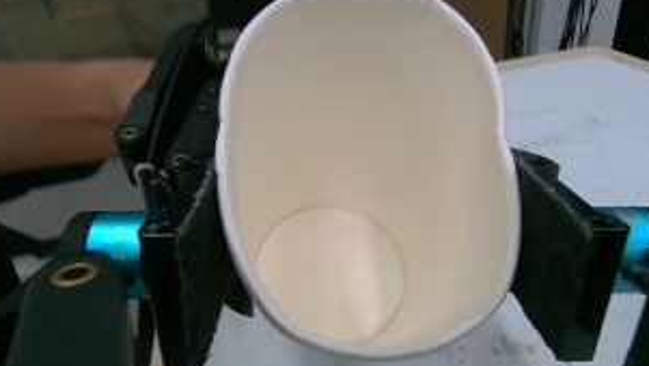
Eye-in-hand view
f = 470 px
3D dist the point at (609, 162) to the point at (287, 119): 348 mm
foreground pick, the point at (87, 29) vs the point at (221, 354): the point at (221, 354)
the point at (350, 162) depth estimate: 133 mm
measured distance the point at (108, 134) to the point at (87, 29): 1683 mm
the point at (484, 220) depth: 97 mm
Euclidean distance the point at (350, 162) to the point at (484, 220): 46 mm
